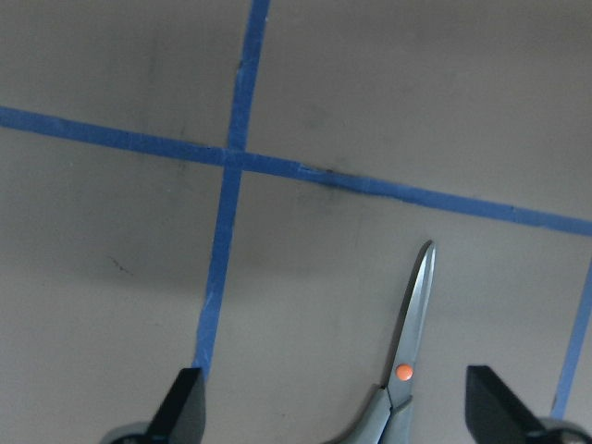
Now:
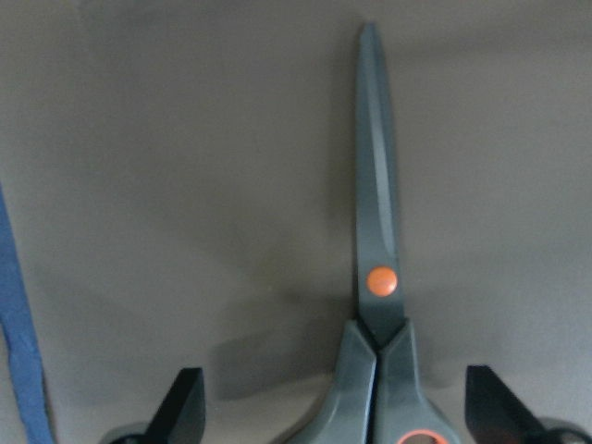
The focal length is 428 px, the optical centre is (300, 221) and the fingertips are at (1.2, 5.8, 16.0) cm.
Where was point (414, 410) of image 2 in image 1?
out of view
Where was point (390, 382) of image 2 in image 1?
[394, 430]
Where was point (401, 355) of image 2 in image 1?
[404, 417]
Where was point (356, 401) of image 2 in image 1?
[372, 433]
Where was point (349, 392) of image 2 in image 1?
[370, 428]
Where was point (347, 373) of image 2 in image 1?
[372, 417]
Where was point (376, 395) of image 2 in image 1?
[384, 434]
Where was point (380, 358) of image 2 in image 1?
[392, 414]
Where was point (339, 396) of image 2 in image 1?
[364, 428]
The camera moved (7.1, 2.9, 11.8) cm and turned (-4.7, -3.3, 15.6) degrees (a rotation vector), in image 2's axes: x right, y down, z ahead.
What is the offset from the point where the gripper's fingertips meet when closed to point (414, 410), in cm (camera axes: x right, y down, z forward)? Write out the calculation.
Match in image 1: out of view, so can't triangulate
Depth ≈ 14.8 cm
Right of the camera = (x - centre x) * depth / focal length = (414 - 300) * 14.8 / 428 = 3.9 cm
Down from the camera = (y - centre y) * depth / focal length = (410 - 221) * 14.8 / 428 = 6.5 cm
From the fingertips = (right, down, depth) - fingertips = (3.9, 6.5, 14.8) - (1.2, 5.8, 16.0) = (2.7, 0.7, -1.2) cm
Would closing now pinch that exact spot? maybe
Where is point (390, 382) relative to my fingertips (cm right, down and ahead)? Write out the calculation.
Match in image 1: (394, 430)
Lens distortion: small
With the camera's turn undone = (394, 430) rotated by (4.7, 3.3, -15.6) degrees = (464, 357)
Disparity in x = 464 - 390 = 74 px
Pixels from centre = 464 - 300 = 164 px
Depth = (focal length * move right - pixels from centre * move ahead) / disparity = (428 * 7.1 - 164 * 11.8) / 74 = (3038.8 - 1935.2) / 74 = 1103.6 / 74 = 14.9 cm
Right of the camera = (x - centre x) * depth / focal length = (390 - 300) * 14.9 / 428 = 3.1 cm
Down from the camera = (y - centre y) * depth / focal length = (382 - 221) * 14.9 / 428 = 5.6 cm
From the fingertips = (right, down, depth) - fingertips = (3.1, 5.6, 14.9) - (1.2, 5.8, 16.0) = (1.9, -0.2, -1.1) cm
Would closing now pinch that exact spot? yes
